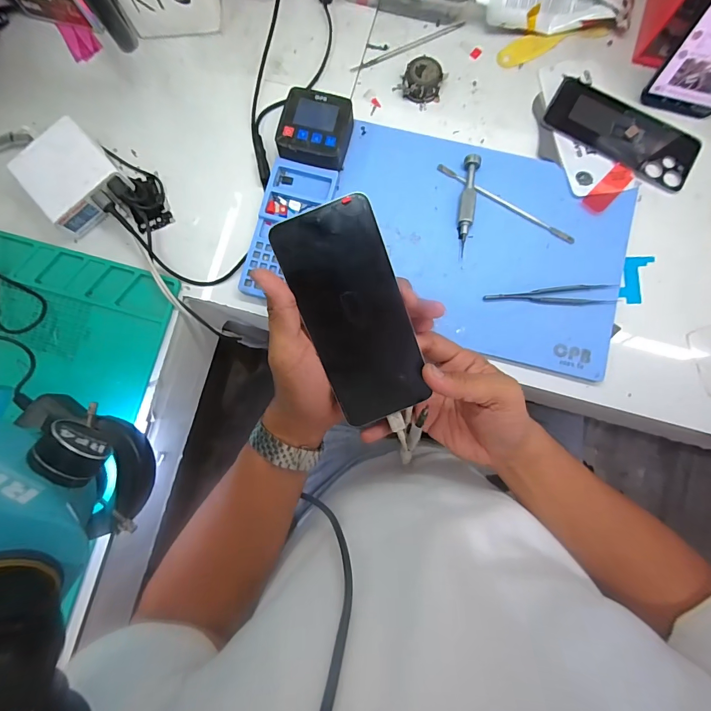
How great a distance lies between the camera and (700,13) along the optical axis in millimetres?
362

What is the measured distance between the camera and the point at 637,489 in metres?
1.087

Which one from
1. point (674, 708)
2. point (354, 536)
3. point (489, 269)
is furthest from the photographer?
point (489, 269)

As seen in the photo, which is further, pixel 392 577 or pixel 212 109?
pixel 212 109

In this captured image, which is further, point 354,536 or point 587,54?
point 587,54

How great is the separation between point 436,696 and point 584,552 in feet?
0.750

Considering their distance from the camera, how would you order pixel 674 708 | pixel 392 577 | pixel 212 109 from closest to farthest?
pixel 674 708 → pixel 392 577 → pixel 212 109

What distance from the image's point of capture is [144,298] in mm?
412

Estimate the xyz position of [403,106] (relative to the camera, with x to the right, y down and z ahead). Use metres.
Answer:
(0.055, -0.282, 0.436)

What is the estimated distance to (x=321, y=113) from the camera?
1.299 ft

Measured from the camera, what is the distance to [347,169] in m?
0.416

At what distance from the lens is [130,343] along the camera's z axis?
16.09 inches

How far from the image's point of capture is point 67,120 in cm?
40.0

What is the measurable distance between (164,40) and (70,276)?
30.0 centimetres

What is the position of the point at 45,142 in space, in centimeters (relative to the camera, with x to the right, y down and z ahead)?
(-31.8, -21.9, 39.6)

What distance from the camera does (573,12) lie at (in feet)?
1.400

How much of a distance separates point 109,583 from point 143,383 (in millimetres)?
219

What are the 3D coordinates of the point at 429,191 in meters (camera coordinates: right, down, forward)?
(0.080, -0.176, 0.414)

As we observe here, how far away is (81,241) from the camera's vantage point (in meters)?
0.428

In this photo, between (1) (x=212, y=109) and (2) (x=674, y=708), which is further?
(1) (x=212, y=109)

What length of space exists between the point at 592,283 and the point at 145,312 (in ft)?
1.524

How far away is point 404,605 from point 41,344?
0.438m

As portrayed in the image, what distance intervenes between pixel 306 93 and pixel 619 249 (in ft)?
1.180
